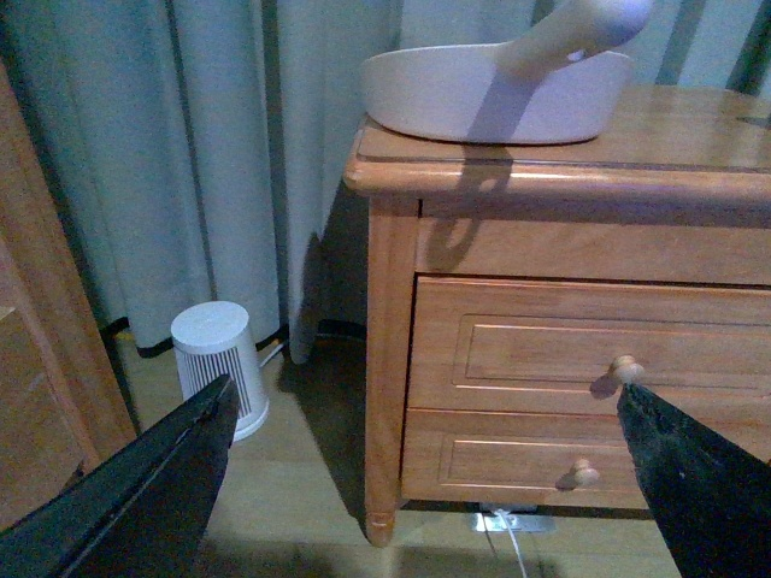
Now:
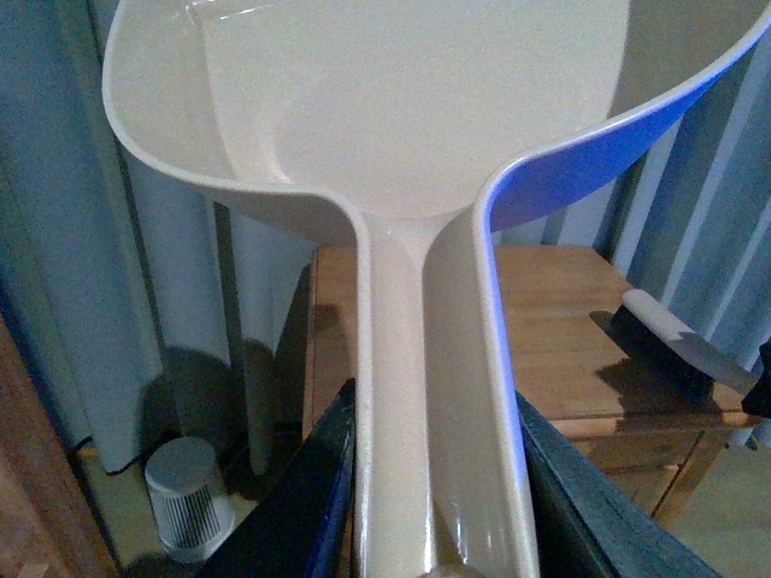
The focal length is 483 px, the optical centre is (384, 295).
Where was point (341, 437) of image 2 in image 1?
on the gripper
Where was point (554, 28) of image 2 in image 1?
out of view
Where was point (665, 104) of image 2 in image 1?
out of view
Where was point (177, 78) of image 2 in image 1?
out of view
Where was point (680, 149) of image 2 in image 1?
out of view
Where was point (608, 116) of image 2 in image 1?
out of view
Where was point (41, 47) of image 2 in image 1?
out of view
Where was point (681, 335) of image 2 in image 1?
out of view
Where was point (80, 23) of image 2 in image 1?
out of view
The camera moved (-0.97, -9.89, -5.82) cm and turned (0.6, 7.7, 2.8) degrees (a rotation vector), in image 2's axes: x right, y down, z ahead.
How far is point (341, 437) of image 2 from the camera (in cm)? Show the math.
Same point in image 1: it moves with the camera, so can't triangulate
Depth ~ 7.9 cm
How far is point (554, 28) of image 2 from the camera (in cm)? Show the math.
Same point in image 1: out of view, so can't triangulate
Depth ~ 18.4 cm
